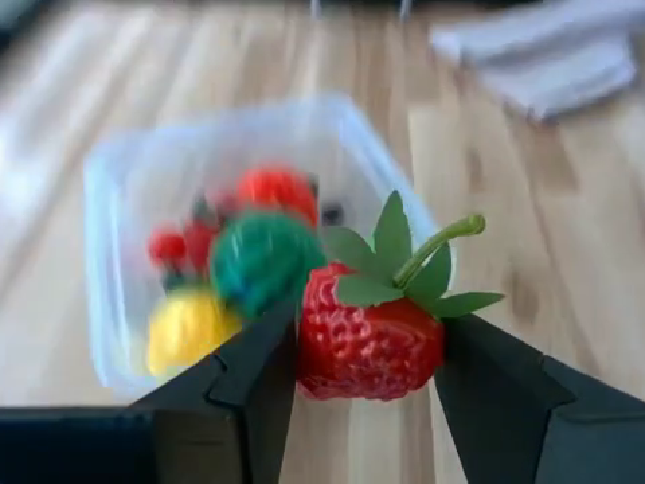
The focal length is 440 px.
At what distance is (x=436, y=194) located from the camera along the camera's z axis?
0.332m

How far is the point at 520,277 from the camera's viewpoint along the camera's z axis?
0.285 m

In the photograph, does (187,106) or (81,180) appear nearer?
(81,180)

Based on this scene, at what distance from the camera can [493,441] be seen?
0.235 ft

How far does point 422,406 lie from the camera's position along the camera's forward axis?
23.5 centimetres

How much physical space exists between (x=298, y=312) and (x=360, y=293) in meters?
0.018

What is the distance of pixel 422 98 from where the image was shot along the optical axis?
0.408 m

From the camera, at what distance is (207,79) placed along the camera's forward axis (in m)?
0.430

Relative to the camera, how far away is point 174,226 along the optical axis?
0.314 metres

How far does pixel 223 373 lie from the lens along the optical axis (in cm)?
6.7

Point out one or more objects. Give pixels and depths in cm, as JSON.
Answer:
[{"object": "red toy strawberry", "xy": [367, 342], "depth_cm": 8.5}]

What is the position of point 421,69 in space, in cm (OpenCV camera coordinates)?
(10.0, -17.5, 43.9)

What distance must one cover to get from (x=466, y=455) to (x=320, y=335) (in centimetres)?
3.6

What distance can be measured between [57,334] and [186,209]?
4.61 inches

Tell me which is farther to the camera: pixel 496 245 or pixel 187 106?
pixel 187 106

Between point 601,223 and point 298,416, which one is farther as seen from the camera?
point 601,223

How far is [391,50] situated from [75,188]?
0.335m

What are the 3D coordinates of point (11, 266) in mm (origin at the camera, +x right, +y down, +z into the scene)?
(-209, 17, 293)
